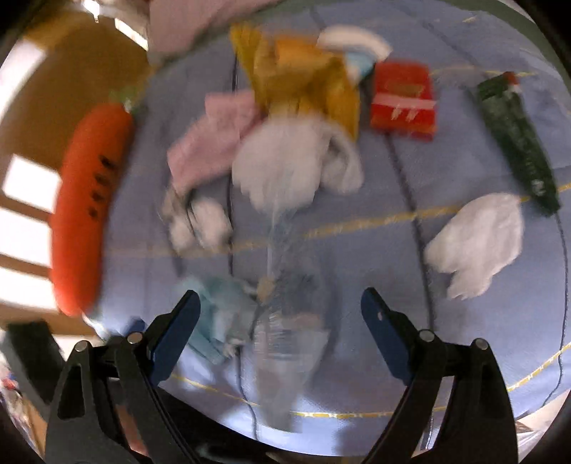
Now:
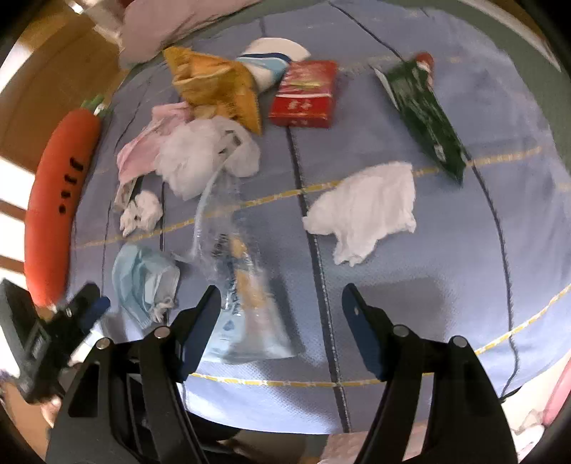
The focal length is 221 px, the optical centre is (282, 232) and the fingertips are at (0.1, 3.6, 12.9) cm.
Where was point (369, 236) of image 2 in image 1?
[487, 272]
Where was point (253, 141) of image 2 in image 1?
[354, 151]
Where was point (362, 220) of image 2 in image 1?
[481, 255]
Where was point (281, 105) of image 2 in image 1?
[382, 111]
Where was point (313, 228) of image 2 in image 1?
[442, 265]
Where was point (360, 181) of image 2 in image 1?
[480, 215]
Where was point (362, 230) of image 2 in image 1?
[481, 265]
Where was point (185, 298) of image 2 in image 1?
[266, 334]
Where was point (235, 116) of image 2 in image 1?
[331, 118]
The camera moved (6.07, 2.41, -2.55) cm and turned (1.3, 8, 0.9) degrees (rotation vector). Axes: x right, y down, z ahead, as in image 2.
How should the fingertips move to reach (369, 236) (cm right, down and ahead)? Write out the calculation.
Same point in image 1: (487, 272)
Lens distortion: too large to triangulate
Depth by eye ≈ 13.7 cm
Right of the camera ≈ 5.7 cm
Down from the camera ≈ 0.3 cm
From the fingertips = (right, down, depth) - fingertips = (5.7, 0.3, 13.7) - (0.1, 3.6, 12.9) = (5.6, -3.3, 0.8) cm
Would closing now pinch that exact spot? no
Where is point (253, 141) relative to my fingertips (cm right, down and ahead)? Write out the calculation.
Same point in image 1: (354, 151)
Lens distortion: too large to triangulate
Depth by eye ≈ 19.5 cm
Right of the camera ≈ -2.8 cm
Down from the camera ≈ -8.6 cm
From the fingertips = (right, down, depth) - fingertips = (-2.8, -8.6, 19.5) - (0.1, 3.6, 12.9) = (-2.9, -12.2, 6.6) cm
Would closing now pinch that exact spot? no
